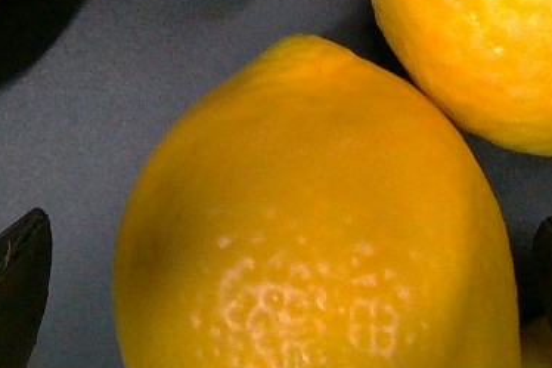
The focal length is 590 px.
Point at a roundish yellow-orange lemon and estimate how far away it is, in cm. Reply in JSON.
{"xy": [316, 257], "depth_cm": 7.1}
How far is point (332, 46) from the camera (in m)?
0.095
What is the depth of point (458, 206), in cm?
7.9
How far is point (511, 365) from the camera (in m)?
0.087
